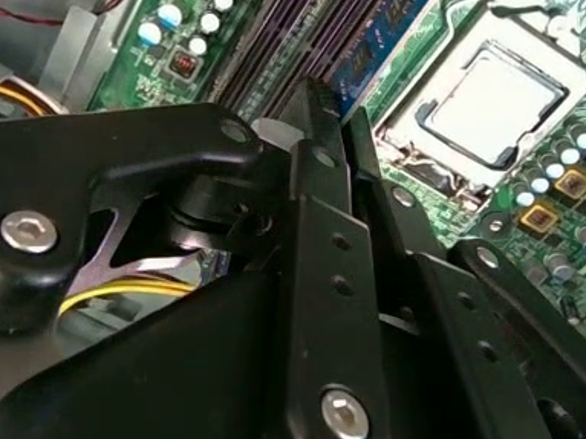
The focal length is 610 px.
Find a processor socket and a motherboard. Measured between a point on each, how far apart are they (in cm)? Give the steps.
Processor socket: pixel (501, 86), depth ≈ 20.1 cm
Motherboard: pixel (548, 32), depth ≈ 19.2 cm
Offset across the image ≈ 2.0 cm
Depth offset = 20.1 − 19.2 = 0.9 cm
Straight-line distance = √(offset across the image² + depth offset²) = √(2.0² + 0.9²) = 2.2 cm
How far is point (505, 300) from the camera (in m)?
0.11
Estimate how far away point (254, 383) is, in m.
0.07
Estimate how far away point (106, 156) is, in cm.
9.3
